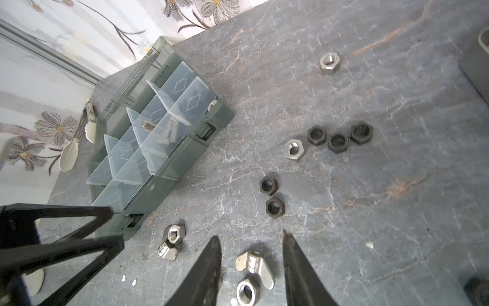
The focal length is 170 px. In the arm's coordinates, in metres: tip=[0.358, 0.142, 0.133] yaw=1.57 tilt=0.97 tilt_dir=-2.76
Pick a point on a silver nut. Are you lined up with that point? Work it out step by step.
Silver nut: pixel (330, 61)
Spot straight below the gripper: (301, 234)
Offset right in the image: about 0.066 m
Offset up in the image: about 0.206 m
Image right, in the arm's axes = (cos(yaw), sin(yaw)) = (cos(1.57), sin(1.57)) = (0.001, 1.000)
Image up, in the arm's axes = (-sin(yaw), cos(yaw)) = (-1.000, 0.001)
Move = offset right * image right + offset up * image up = 0.066 * (0.001, 1.000) + 0.206 * (-1.000, 0.001) = (-0.206, 0.066) m
New position = tip + move = (0.358, 0.142) + (-0.206, 0.066) = (0.152, 0.208) m
Length of the move = sqrt((-0.206)^2 + 0.066^2) = 0.216 m
Lined up (within 0.02 m)? 0.216 >= 0.02, so no
